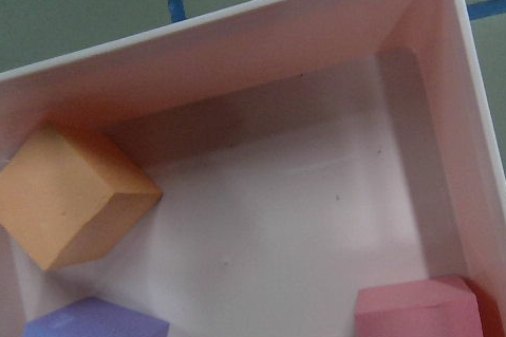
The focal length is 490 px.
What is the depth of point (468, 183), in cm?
26.2
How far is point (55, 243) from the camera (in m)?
0.277
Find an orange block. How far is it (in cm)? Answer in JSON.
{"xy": [70, 193], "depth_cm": 27.6}
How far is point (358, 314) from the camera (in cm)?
25.7
